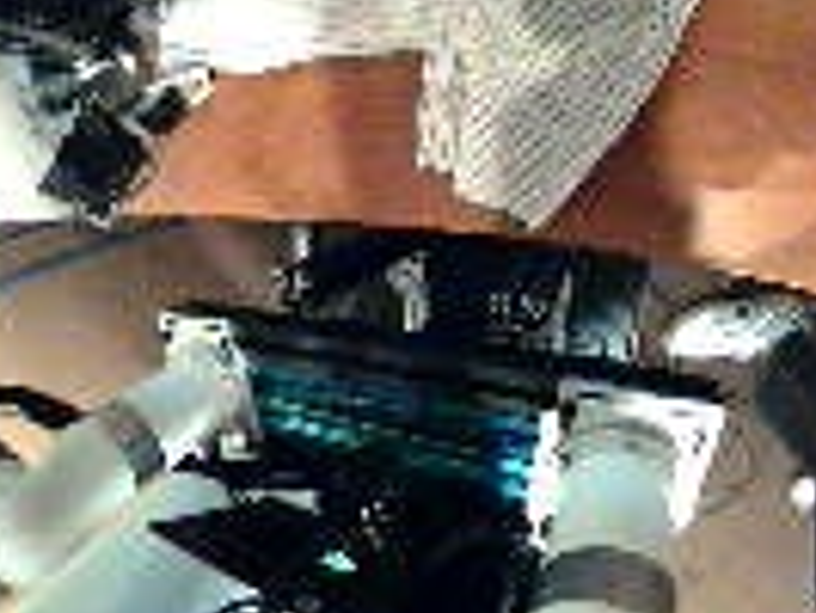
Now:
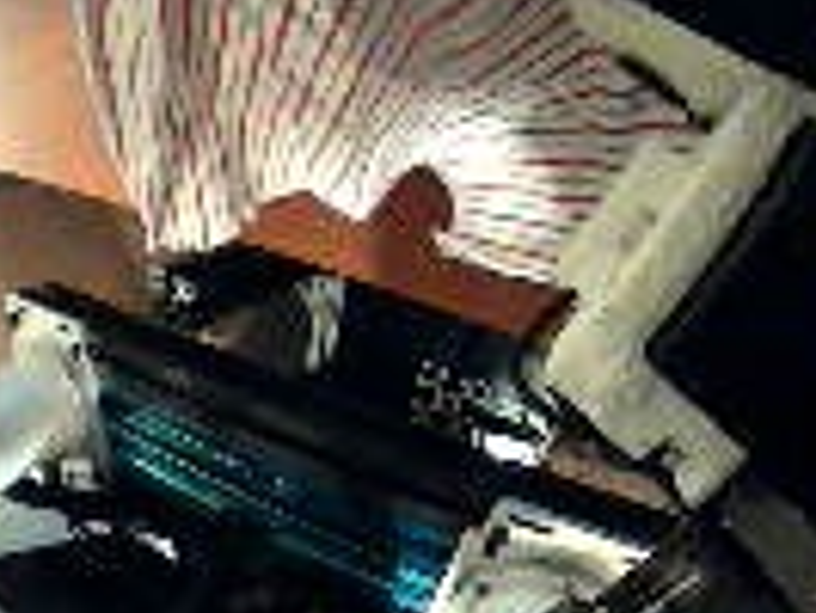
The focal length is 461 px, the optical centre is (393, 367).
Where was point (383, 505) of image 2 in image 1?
[481, 409]
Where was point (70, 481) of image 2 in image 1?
[227, 453]
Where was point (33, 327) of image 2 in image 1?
[183, 335]
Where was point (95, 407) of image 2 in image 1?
[245, 384]
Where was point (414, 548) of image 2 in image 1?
[509, 440]
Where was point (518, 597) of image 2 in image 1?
[594, 461]
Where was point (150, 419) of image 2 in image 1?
[291, 385]
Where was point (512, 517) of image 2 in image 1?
[577, 392]
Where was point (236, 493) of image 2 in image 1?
[365, 427]
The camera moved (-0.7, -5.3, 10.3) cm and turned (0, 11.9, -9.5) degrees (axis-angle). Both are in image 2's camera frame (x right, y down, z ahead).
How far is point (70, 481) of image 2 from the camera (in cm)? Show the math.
Match in image 1: (227, 453)
Lens distortion: too large to triangulate
Depth by eye ≈ 40.6 cm
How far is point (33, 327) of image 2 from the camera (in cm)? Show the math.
Match in image 1: (183, 335)
Lens distortion: too large to triangulate
Depth by eye ≈ 36.1 cm
